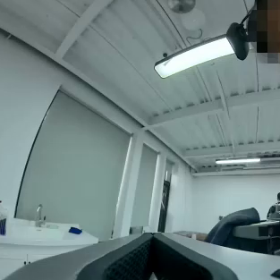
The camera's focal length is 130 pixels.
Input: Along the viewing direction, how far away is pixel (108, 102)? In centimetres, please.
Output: 226.7
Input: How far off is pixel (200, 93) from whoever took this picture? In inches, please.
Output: 77.8
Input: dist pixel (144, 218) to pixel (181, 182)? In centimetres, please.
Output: 174.1
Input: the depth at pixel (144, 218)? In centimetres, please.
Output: 264.0
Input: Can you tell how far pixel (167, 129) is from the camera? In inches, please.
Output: 119.9
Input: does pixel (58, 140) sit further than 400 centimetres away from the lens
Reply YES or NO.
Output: NO
